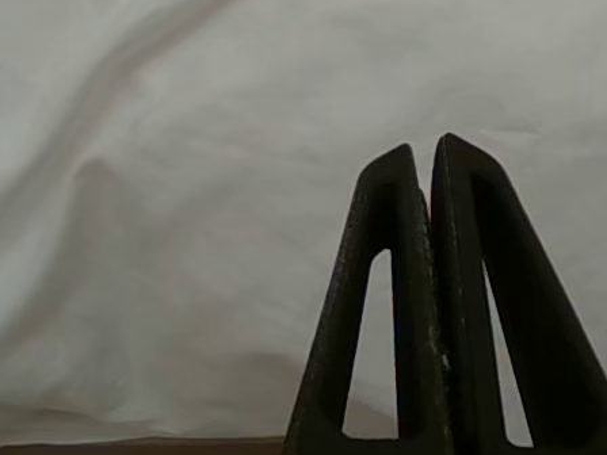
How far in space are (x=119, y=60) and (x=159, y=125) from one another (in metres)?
0.026

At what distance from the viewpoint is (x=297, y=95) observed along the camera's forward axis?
0.290 m

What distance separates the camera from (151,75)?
0.976 feet

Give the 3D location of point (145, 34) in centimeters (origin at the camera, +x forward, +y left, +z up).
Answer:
(29.7, 5.2, 6.4)

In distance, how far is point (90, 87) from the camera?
300mm

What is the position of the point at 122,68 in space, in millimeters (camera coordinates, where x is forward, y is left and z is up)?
(299, 60, 53)

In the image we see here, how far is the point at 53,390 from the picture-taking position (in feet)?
1.220

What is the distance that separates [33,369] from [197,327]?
7.4 cm

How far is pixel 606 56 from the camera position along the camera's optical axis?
0.278 m

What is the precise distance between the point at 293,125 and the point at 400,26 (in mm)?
47

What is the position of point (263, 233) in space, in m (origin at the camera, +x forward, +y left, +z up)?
(0.304, 0.013, -0.002)

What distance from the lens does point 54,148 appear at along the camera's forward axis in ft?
0.995

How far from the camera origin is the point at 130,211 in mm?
309

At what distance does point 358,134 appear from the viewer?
0.944 ft

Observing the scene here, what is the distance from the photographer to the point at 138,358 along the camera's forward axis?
1.216 ft
